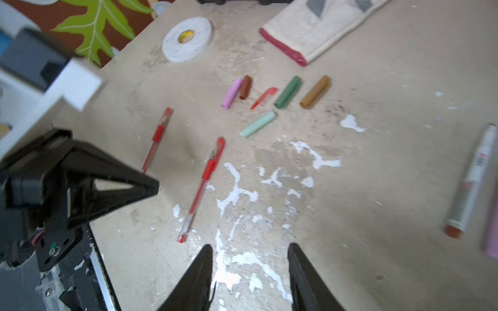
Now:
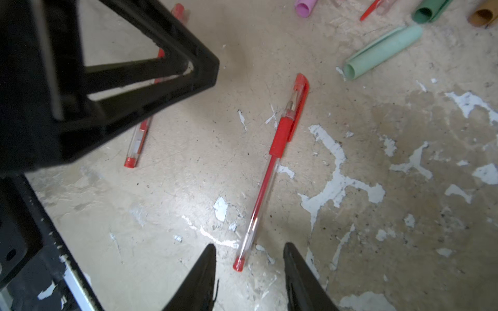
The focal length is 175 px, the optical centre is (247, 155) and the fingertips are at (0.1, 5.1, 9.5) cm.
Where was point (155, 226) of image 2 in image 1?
[142, 222]
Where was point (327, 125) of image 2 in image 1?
[233, 161]
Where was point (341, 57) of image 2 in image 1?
[242, 127]
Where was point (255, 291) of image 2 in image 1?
[188, 256]
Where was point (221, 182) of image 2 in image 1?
[178, 196]
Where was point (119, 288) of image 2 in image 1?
[118, 260]
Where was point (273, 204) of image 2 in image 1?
[202, 206]
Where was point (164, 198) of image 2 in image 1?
[149, 207]
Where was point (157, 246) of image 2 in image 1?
[141, 234]
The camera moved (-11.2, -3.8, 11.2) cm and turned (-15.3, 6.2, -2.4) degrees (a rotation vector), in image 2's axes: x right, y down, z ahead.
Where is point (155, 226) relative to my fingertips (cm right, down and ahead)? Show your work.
In image 1: (142, 222)
Lens distortion: small
Without the rotation = (142, 222) rotated by (15.3, -6.2, 2.4) degrees = (120, 170)
Disparity in y = 170 − 226 = -56 px
Pixels from centre = 170 − 155 = 15 px
Depth = (focal length × move down − pixels from centre × move ahead) / disparity = (175 × (-3.8) − 15 × 11.2) / (-56) = (-665 − 168) / (-56) = -833 / (-56) = 14.9 cm
Right of the camera ≈ -7.9 cm
Down from the camera ≈ 5.7 cm
Offset = (right, down, depth) − fingertips = (-7.9, 5.7, 14.9) − (0.1, 5.1, 9.5) = (-8.0, 0.6, 5.4) cm
Is that point where the fingertips would close? no
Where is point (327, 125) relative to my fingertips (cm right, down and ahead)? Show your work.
In image 1: (233, 161)
Lens distortion: small
Without the rotation = (233, 161) rotated by (15.3, -6.2, 2.4) degrees = (214, 112)
Disparity in x = 214 − 327 = -113 px
Pixels from centre = 214 − 247 = -33 px
Depth = (focal length × move right − pixels from centre × move ahead) / disparity = (175 × (-11.2) − (-33) × 11.2) / (-113) = (-1960 − (-369.6)) / (-113) = -1590.4 / (-113) = 14.1 cm
Right of the camera ≈ 6.4 cm
Down from the camera ≈ -2.2 cm
Offset = (right, down, depth) − fingertips = (6.4, -2.2, 14.1) − (0.1, 5.1, 9.5) = (6.3, -7.3, 4.6) cm
Is that point where the fingertips would close? no
